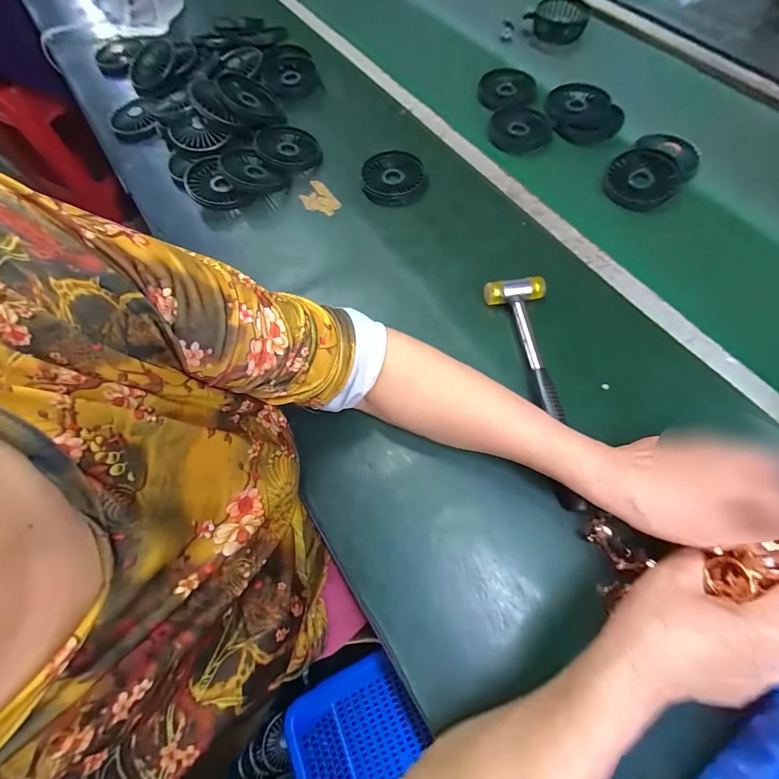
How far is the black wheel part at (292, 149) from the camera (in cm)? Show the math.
Opposite edges: (255, 134), (322, 161)
Physical span ≈ 10.2 cm
Span in pixels = √((322 - 255)² + (161 - 134)²) = 72 px
Focal length ≈ 350 px
Distance from the camera = focal length · physical span / span in pixels = 350 · 10.2 / 72 = 49.6 cm
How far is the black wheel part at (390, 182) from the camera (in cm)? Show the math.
Opposite edges: (360, 178), (428, 178)
Physical span ≈ 9.1 cm
Span in pixels = 428 - 360 = 68 px
Distance from the camera = focal length · physical span / span in pixels = 350 · 9.1 / 68 = 46.8 cm
